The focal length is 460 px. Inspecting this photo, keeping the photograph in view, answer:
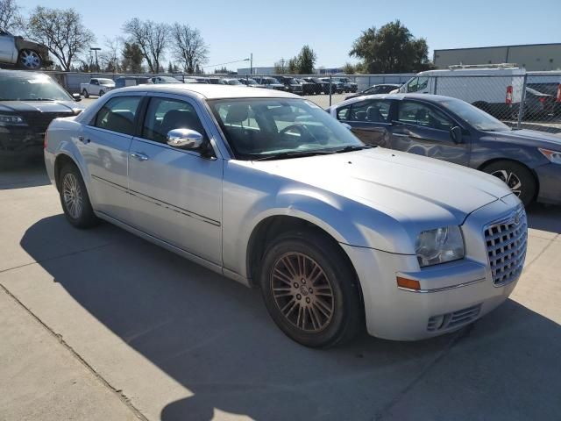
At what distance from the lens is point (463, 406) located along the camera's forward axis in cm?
243

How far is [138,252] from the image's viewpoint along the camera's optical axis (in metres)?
4.56

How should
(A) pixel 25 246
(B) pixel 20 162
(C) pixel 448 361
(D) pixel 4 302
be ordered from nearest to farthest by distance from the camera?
(C) pixel 448 361
(D) pixel 4 302
(A) pixel 25 246
(B) pixel 20 162

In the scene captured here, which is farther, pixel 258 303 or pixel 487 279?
pixel 258 303

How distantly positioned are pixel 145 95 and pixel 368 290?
280cm

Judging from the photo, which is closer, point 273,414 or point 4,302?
point 273,414

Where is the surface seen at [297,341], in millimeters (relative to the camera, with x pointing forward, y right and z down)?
(2977, 111, 850)

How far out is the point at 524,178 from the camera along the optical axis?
604 centimetres

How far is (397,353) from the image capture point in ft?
9.59

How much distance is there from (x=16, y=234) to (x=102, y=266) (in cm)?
153

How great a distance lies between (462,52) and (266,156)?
64.4 metres

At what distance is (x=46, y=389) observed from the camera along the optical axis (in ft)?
8.33

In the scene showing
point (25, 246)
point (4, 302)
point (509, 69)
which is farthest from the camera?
point (509, 69)

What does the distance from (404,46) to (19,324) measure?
2752 inches

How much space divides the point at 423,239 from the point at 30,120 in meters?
7.80

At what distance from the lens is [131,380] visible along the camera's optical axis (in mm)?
2629

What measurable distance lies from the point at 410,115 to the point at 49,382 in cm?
605

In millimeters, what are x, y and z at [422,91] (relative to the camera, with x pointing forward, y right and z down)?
(16531, 5097, -4276)

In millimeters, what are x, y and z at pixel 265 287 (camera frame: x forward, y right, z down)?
(3109, -104, 519)

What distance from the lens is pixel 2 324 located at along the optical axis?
3.21 metres

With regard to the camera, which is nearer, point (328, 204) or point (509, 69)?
point (328, 204)

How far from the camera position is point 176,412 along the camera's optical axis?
2.36m

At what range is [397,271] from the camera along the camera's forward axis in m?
2.46
